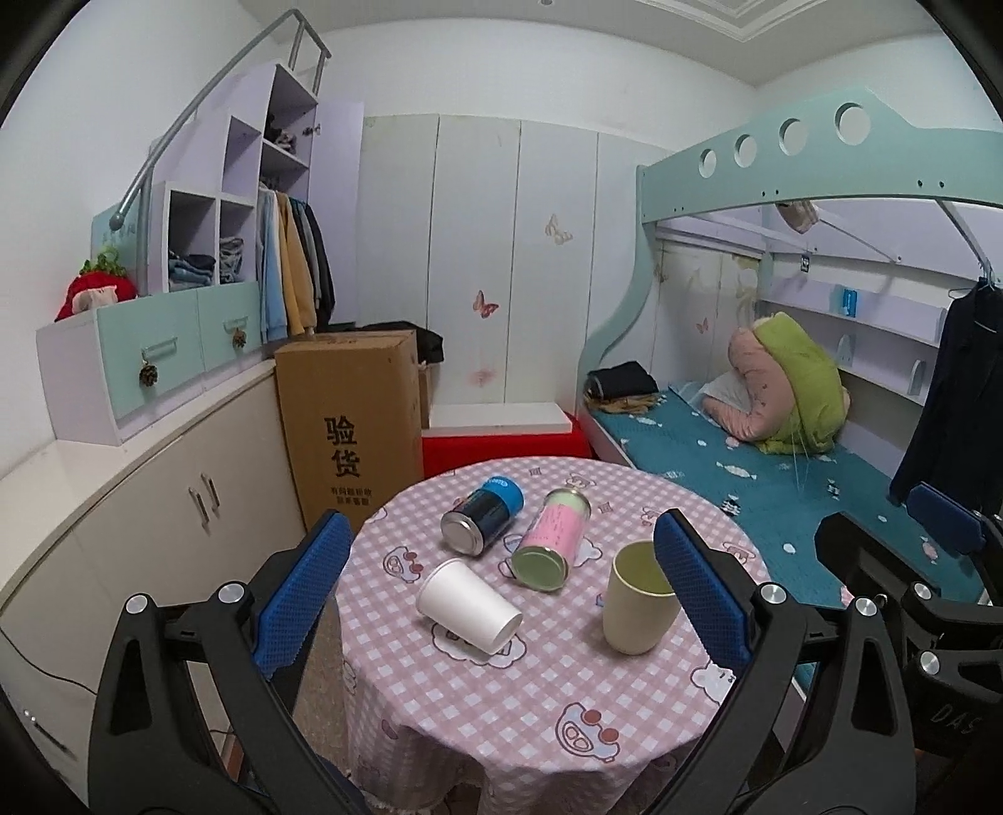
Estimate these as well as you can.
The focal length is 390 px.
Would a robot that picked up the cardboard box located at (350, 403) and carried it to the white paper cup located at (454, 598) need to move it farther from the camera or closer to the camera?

Closer

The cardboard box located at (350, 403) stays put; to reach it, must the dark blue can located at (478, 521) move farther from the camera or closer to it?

Farther

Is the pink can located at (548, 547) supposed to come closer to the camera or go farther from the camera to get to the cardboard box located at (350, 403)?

Farther

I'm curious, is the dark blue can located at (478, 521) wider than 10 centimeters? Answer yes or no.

No

